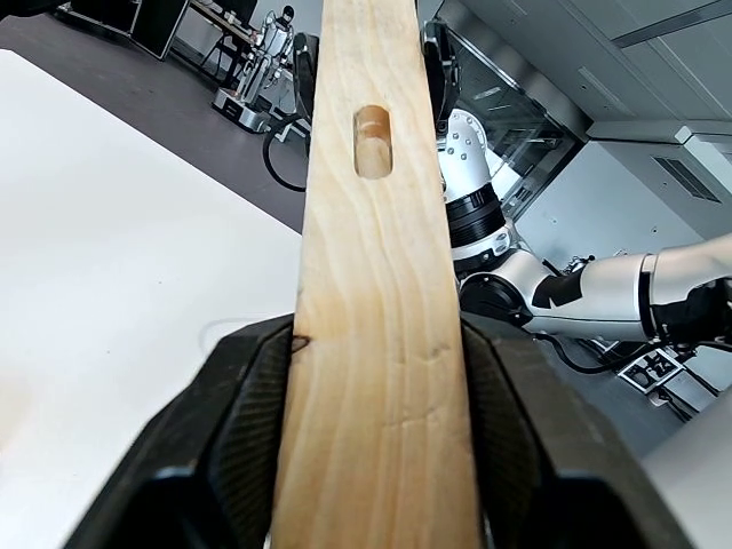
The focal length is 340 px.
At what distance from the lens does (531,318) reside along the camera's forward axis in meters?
0.298

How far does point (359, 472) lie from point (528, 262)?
0.938ft

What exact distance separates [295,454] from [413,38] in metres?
0.137

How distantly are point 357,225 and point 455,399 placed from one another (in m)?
0.049

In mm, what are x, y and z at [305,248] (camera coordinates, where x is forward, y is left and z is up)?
(89, 17, 13)

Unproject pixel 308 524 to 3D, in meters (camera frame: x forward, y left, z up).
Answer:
(0.065, 0.012, -0.042)

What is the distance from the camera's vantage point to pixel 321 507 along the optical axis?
0.216 feet

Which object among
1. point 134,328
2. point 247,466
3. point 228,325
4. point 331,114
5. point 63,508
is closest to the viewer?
point 247,466

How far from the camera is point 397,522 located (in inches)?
2.58

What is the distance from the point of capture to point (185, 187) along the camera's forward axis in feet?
1.519

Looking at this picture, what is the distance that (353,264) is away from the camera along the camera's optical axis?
3.42 inches

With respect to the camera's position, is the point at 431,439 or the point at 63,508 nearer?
the point at 431,439

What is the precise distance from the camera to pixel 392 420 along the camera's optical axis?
7.2cm

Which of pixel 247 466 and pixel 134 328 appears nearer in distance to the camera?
pixel 247 466

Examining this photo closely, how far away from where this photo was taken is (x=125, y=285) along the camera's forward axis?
0.281 metres

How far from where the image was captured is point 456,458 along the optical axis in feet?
0.229

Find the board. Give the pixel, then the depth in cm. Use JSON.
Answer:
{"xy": [379, 343], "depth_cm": 7.9}

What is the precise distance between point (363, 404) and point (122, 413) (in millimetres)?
206
